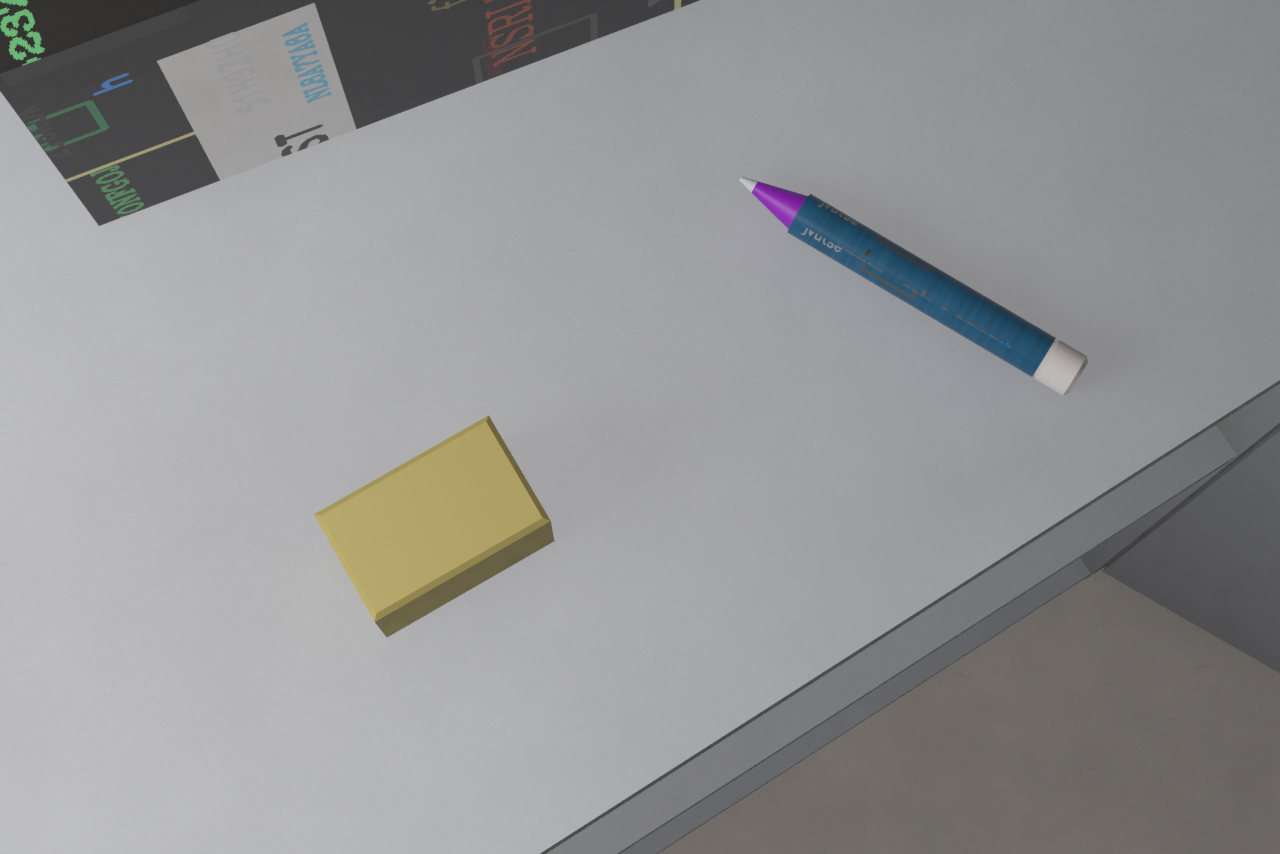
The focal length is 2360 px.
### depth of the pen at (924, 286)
approximately 553 millimeters

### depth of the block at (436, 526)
approximately 521 millimeters

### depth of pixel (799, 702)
approximately 811 millimeters

